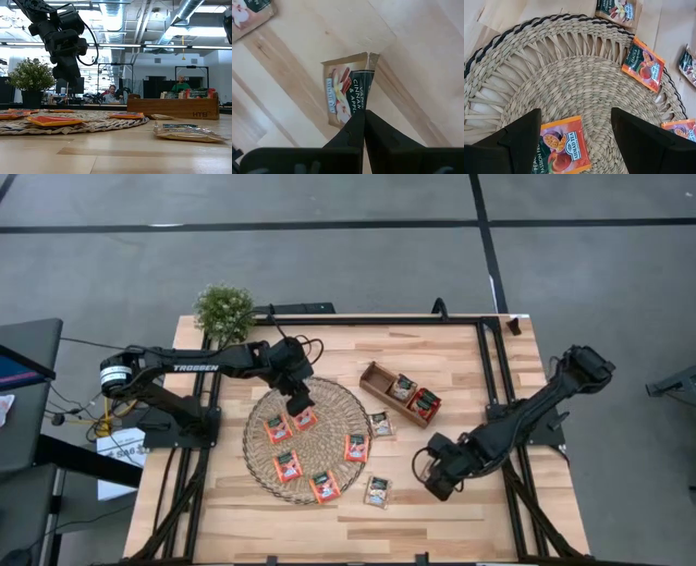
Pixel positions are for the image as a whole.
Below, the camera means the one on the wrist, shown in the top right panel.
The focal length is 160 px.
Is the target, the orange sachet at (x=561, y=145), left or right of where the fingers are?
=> Relative to my fingers, the orange sachet at (x=561, y=145) is on my left.
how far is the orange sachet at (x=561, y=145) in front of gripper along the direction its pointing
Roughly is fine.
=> Only counting the approach direction, the orange sachet at (x=561, y=145) is forward of the fingertip plane by 51 mm.
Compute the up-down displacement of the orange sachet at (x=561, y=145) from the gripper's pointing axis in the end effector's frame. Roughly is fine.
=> The gripper's vertical error to the orange sachet at (x=561, y=145), expressed in its own frame, is 68 mm down.
